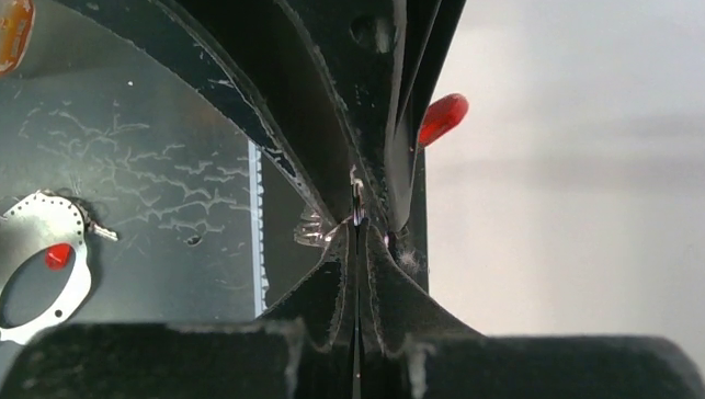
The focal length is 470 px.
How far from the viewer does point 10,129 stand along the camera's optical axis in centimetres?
47.3

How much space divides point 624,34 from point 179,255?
1.506ft

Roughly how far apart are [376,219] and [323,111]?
0.035 m

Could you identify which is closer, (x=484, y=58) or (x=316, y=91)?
(x=316, y=91)

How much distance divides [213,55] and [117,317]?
0.452m

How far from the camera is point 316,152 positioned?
0.400 feet

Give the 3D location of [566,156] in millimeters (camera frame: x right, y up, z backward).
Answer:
(194, 39, -421)

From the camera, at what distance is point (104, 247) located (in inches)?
18.37

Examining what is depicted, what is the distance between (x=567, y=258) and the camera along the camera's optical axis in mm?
425

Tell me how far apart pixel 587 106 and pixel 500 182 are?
103mm

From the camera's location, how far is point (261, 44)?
95mm

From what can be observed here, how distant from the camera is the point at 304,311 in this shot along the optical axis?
0.081 metres

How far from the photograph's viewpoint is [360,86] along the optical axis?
9.0 cm

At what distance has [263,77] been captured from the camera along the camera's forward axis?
0.323 feet

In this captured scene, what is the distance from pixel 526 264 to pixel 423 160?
0.134m

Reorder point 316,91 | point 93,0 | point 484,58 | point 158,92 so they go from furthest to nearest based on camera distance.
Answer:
point 158,92 → point 484,58 → point 316,91 → point 93,0

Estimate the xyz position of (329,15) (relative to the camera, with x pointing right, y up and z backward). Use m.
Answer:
(-0.004, 0.029, -0.073)

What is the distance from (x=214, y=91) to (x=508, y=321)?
1.295ft

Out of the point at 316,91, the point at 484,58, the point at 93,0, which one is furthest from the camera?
the point at 484,58

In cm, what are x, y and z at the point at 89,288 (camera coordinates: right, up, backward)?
(-25.5, -8.6, -46.5)

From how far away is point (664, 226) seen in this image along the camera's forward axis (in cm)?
41.3

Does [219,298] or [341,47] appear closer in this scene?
[341,47]

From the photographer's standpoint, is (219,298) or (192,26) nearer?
(192,26)
